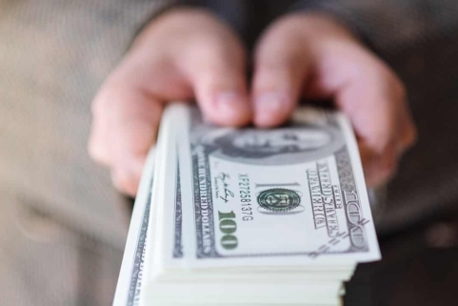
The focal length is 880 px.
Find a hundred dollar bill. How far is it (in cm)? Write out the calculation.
Location: (273, 193)
Opposite edges: (182, 179), (368, 208)
Size in the image = √((368 - 182)² + (208 - 179)²) = 188 px
Real size ≈ 6.7 cm
Depth = focal length · real size / size in the image = 880 · 6.7 / 188 = 31.4 cm
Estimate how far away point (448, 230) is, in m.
0.445
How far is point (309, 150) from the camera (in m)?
0.344
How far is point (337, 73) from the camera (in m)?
0.359
